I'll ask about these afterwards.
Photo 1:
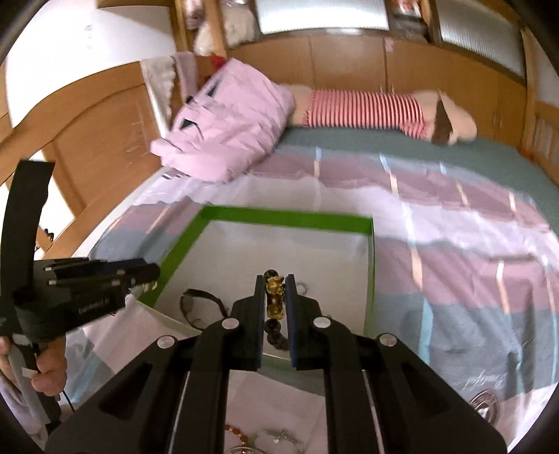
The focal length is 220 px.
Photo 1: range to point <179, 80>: 25.7 inches
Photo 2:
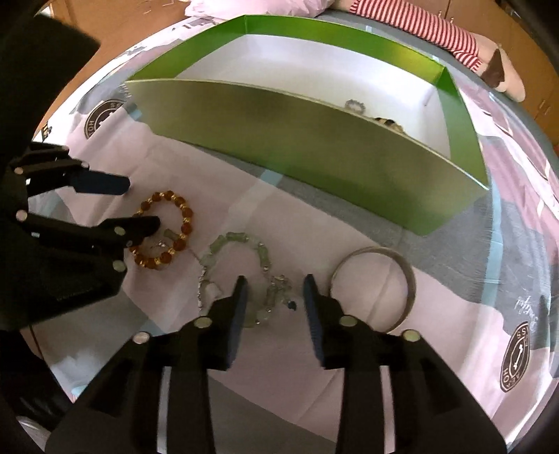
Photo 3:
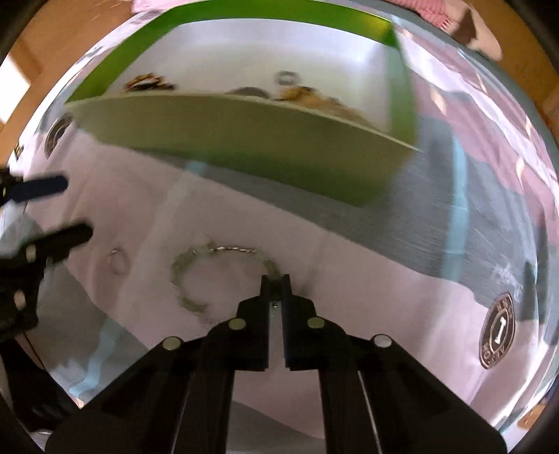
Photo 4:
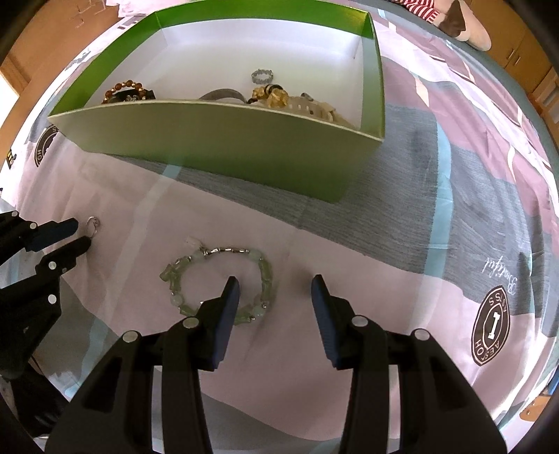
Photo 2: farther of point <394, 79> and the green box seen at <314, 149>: Point <394, 79>
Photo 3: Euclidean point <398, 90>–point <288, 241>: 4.9 inches
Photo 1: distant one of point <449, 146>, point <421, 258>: Point <449, 146>
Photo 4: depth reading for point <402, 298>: 4.8 inches
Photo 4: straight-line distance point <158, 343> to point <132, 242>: 3.8 inches
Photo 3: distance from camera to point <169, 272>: 5.1 inches
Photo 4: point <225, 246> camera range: 5.3 inches
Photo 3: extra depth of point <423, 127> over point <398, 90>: 2.2 inches
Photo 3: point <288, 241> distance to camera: 5.3 inches
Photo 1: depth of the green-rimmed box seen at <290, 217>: 12.5 inches
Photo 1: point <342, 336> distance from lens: 2.7 inches
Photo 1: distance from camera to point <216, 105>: 23.4 inches
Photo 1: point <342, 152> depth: 23.7 inches
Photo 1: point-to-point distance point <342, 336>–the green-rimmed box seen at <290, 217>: 10.0 inches
